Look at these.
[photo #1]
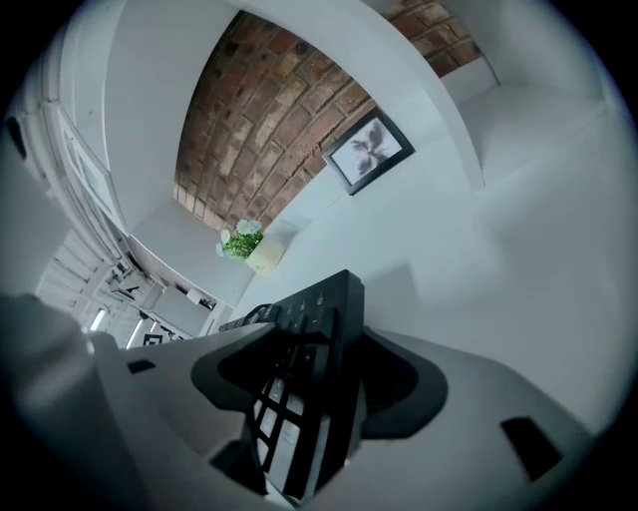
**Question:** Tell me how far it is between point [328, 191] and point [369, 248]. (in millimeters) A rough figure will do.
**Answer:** 237

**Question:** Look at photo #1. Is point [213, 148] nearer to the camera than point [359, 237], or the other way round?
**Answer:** point [359, 237]

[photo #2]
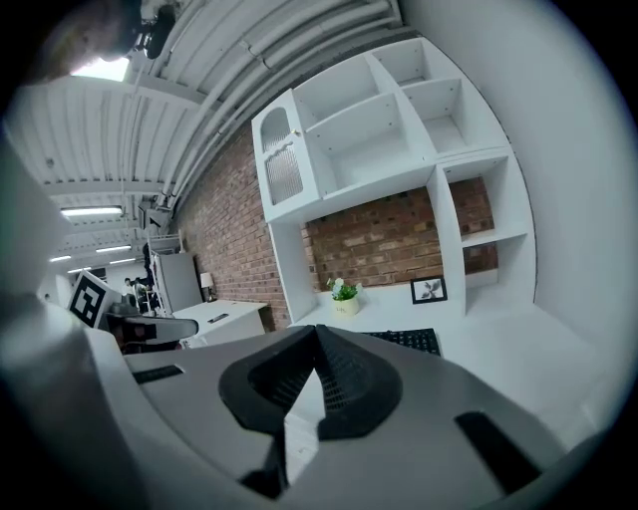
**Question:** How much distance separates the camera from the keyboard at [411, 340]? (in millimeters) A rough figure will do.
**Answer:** 339

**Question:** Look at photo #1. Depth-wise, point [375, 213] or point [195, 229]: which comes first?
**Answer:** point [375, 213]

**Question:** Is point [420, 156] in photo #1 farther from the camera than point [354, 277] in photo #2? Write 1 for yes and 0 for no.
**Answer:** 0

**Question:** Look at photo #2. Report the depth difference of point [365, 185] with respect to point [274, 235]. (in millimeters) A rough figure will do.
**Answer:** -228

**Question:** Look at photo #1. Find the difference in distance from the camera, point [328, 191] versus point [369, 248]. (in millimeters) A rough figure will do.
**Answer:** 179

